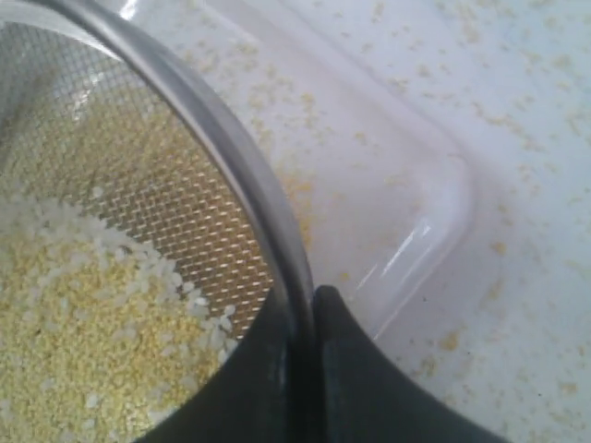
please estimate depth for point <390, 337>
approximately 18.5cm

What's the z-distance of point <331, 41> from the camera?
approximately 16.6cm

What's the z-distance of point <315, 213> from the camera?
approximately 17.7cm

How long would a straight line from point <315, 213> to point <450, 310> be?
approximately 6.6cm

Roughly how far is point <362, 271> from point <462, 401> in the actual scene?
approximately 6.9cm

